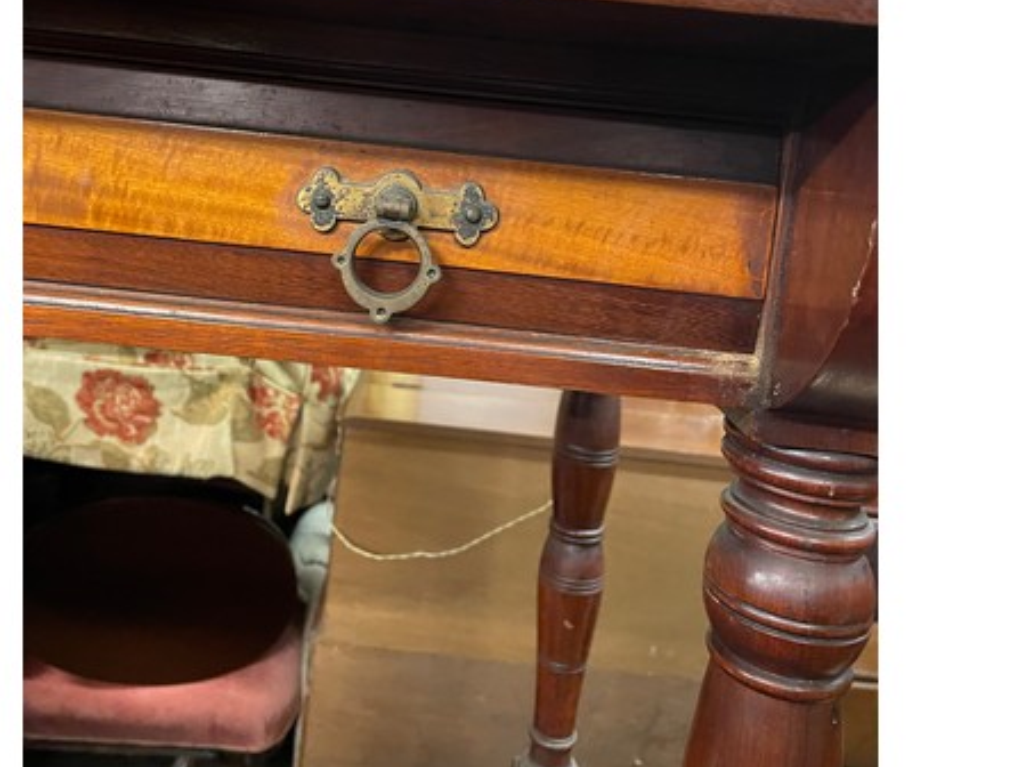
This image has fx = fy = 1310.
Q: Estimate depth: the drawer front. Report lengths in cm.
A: ~65.4 cm.
